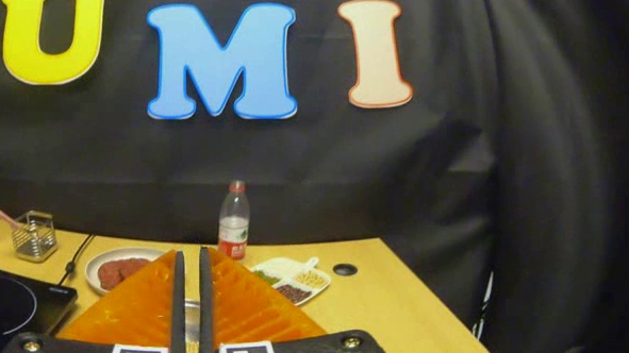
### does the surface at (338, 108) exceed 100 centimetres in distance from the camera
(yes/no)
No.

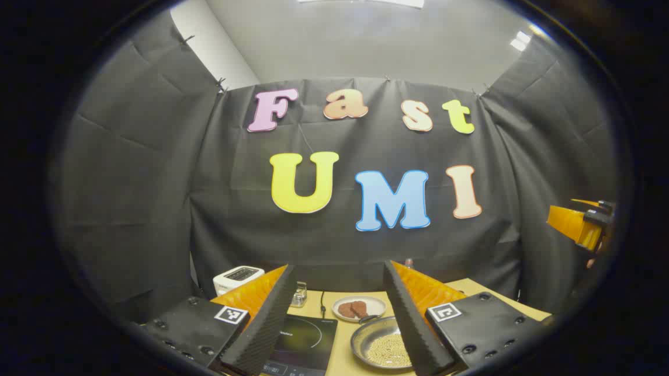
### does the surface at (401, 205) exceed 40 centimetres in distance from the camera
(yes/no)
Yes.

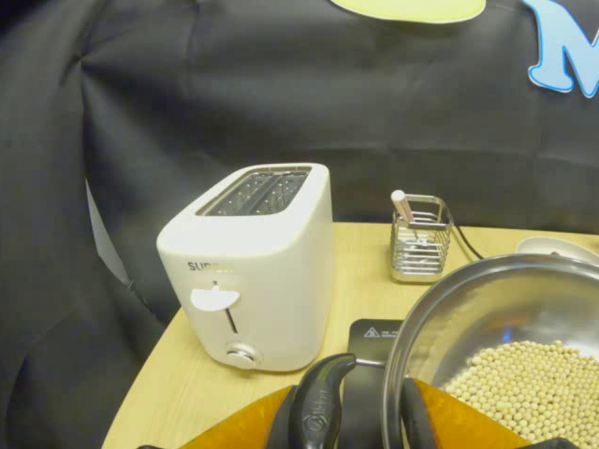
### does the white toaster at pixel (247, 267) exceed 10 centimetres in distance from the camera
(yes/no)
Yes.

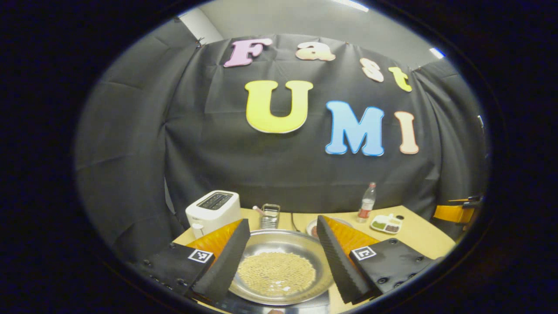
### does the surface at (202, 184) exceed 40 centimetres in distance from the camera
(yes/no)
Yes.

